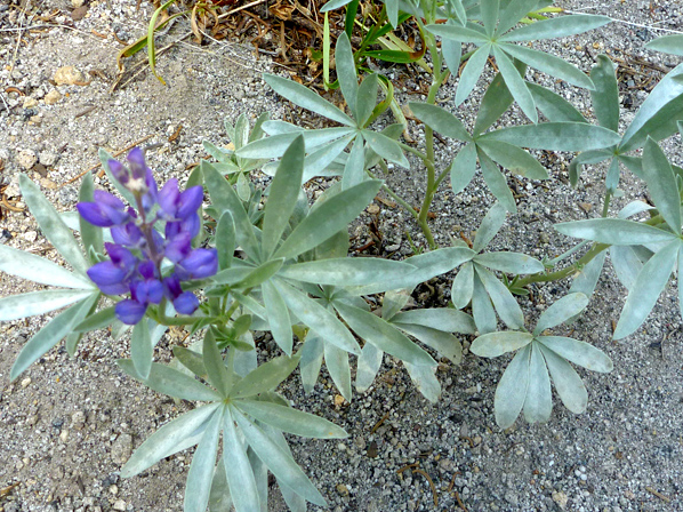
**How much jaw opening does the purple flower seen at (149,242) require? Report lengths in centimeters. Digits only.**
5.1

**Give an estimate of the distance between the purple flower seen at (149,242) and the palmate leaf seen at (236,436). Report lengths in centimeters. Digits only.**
10.3

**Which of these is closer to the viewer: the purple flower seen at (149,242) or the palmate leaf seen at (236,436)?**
purple flower

